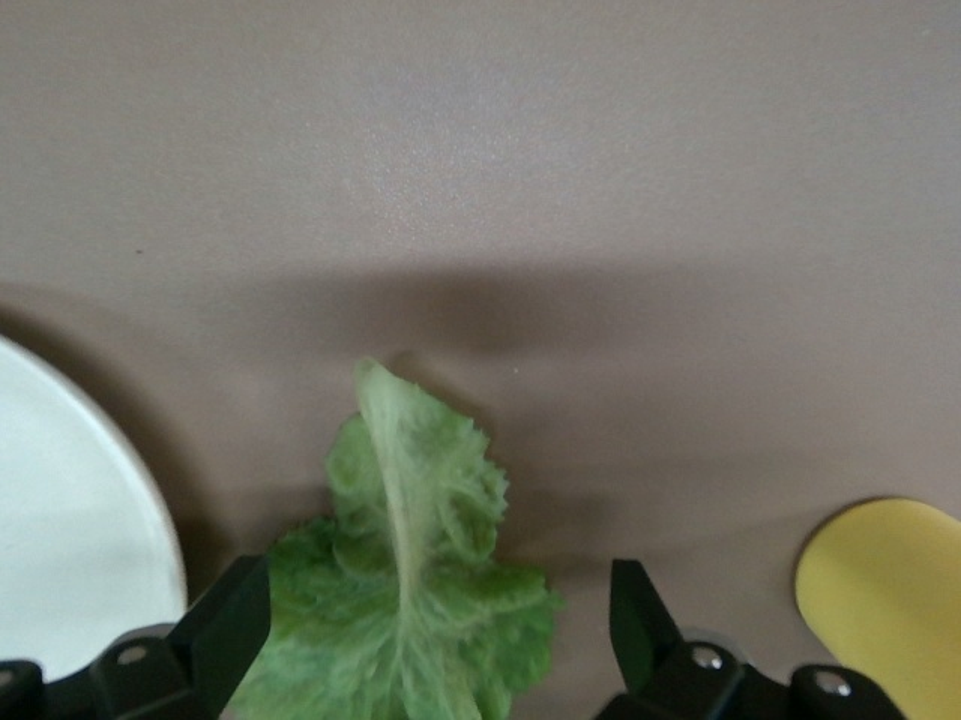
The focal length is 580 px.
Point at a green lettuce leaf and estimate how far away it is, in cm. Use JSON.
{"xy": [401, 623], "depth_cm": 19.7}
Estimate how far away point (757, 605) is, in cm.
21.8
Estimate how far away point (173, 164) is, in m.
0.18
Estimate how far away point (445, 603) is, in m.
0.19
